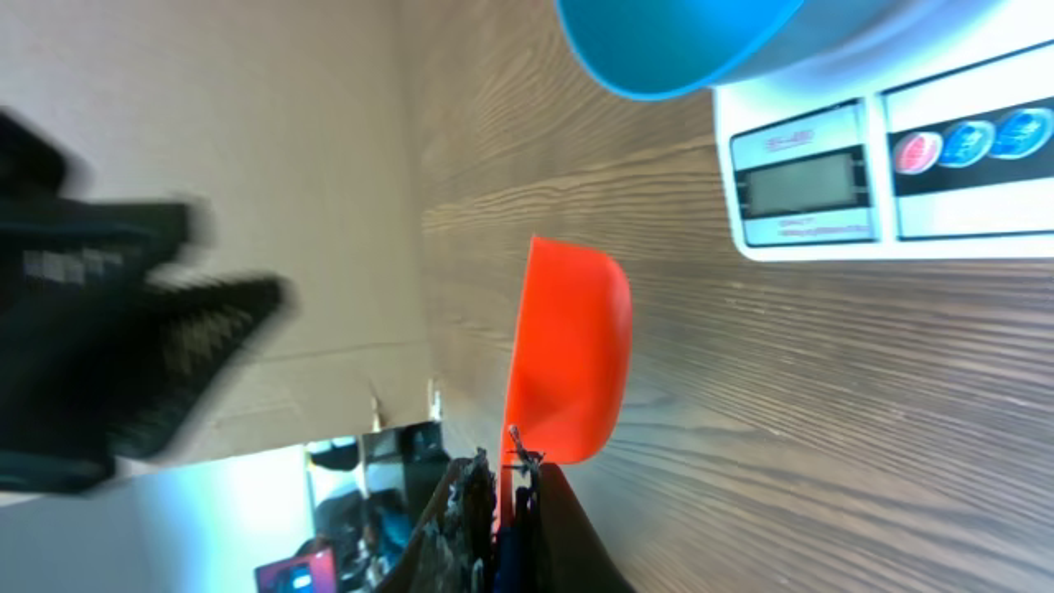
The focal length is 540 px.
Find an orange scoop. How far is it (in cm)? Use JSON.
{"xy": [568, 371], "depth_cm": 12.0}
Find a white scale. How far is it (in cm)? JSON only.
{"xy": [886, 145], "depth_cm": 19.4}
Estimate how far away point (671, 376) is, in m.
0.352
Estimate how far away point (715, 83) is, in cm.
16.7
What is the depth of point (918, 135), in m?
0.184
